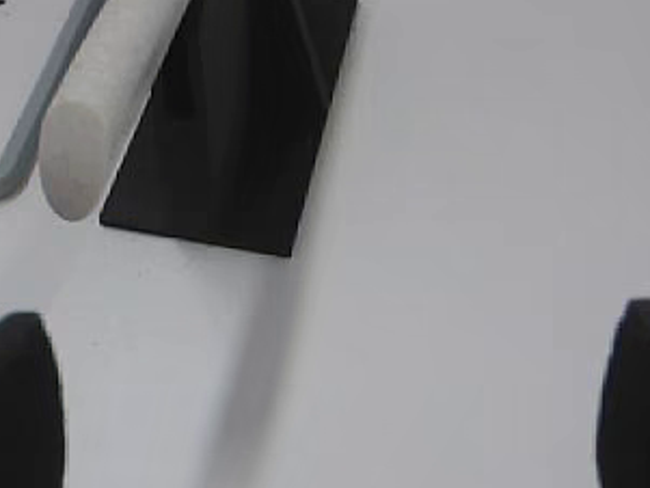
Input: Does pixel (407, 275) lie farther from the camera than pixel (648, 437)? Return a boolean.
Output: True
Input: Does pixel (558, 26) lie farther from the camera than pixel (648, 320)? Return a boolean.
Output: True
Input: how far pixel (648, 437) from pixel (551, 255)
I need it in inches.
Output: 13
